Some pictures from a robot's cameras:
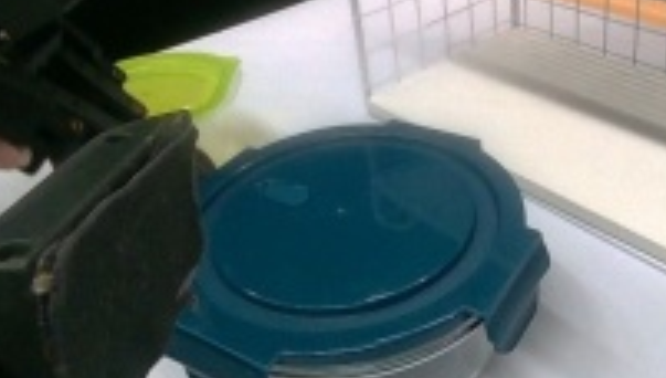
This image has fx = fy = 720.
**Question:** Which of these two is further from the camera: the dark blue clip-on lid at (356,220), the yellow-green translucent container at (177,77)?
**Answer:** yellow-green translucent container

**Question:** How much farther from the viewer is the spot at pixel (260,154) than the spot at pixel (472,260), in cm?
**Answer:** 6.9

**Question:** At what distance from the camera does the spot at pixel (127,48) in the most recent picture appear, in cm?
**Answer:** 127.6

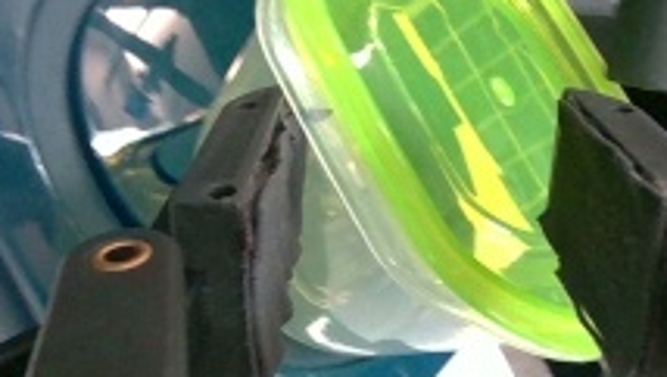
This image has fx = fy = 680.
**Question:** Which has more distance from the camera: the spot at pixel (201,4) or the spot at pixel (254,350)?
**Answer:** spot at pixel (201,4)

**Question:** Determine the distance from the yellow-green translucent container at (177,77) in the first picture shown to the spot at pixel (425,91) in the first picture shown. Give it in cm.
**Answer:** 16.3

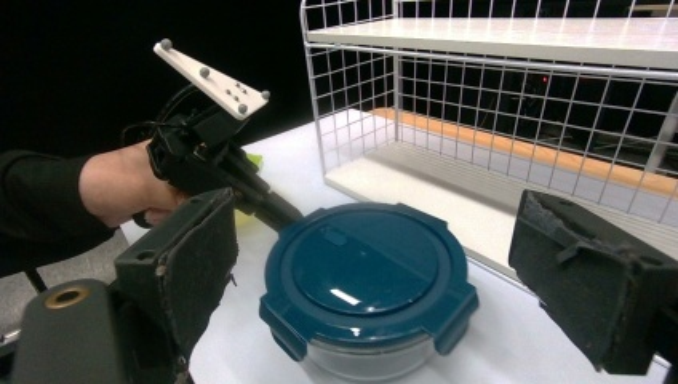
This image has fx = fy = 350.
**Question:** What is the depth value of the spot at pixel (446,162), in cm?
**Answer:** 49.2

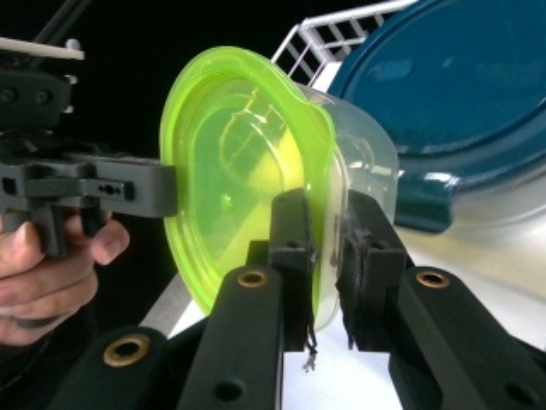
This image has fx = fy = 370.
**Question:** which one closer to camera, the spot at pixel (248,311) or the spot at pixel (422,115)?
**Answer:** spot at pixel (248,311)

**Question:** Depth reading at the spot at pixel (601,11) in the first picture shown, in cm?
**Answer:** 56.3

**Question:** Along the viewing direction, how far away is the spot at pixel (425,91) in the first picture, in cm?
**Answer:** 48.9

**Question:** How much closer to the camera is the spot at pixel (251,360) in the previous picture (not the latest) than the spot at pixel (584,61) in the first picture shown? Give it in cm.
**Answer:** 22.3

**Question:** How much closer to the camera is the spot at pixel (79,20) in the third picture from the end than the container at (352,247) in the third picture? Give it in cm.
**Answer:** 11.4

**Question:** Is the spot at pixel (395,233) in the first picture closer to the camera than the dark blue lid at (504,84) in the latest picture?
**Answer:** No

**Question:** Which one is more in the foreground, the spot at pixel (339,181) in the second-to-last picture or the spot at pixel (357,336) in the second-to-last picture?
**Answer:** spot at pixel (357,336) in the second-to-last picture

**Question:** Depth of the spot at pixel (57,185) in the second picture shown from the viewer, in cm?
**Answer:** 13.4

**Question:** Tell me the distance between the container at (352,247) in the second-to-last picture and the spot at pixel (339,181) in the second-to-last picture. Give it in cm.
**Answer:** 21.3

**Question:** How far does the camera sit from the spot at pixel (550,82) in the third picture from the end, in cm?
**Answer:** 15.6

